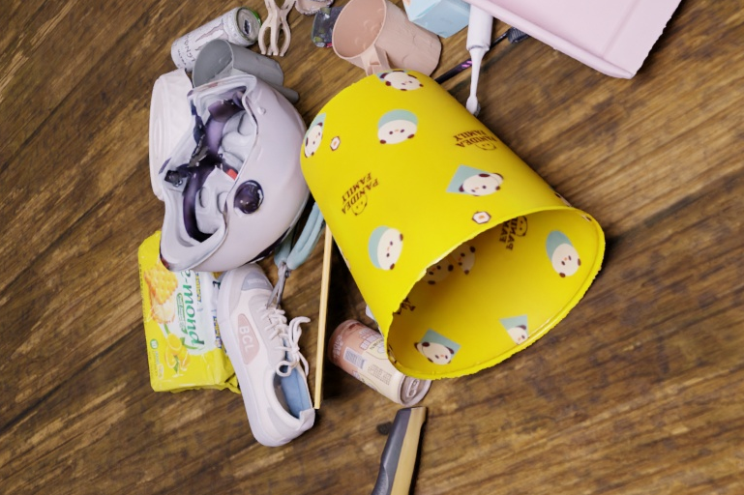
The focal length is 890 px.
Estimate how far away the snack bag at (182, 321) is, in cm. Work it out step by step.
Endpoints: (159, 231), (178, 391)
Real size ~ 22.5 cm
Size in pixels = sqrt((178 - 159)**2 + (391 - 231)**2) = 161 px
Distance = focal length * real size / size in pixels = 890 * 22.5 / 161 = 124.4 cm
